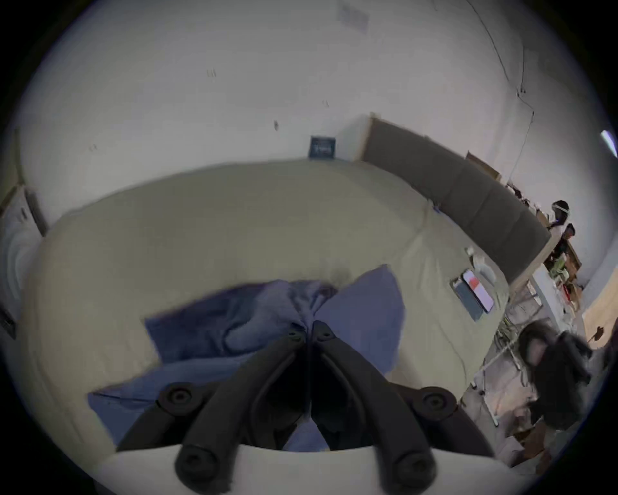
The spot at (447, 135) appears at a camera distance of 1.441 m.
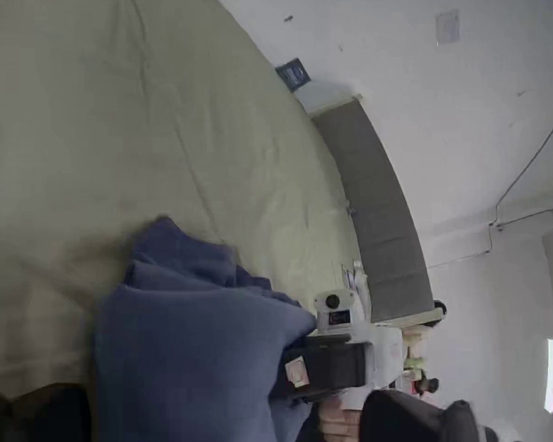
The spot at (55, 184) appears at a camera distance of 0.090 m.
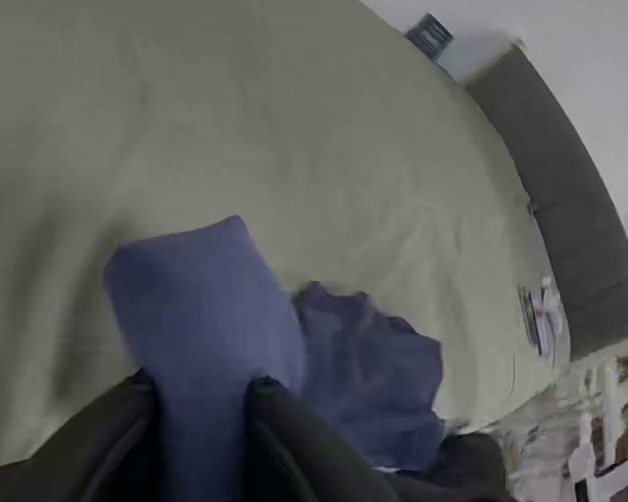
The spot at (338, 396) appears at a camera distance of 0.299 m.
